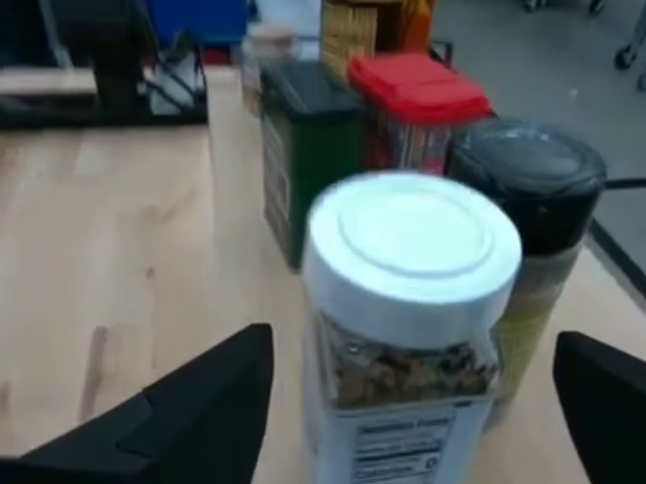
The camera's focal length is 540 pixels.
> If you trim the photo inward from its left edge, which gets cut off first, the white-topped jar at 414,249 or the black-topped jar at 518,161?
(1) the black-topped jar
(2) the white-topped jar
2
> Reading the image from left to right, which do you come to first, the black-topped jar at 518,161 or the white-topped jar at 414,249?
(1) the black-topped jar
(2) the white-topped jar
2
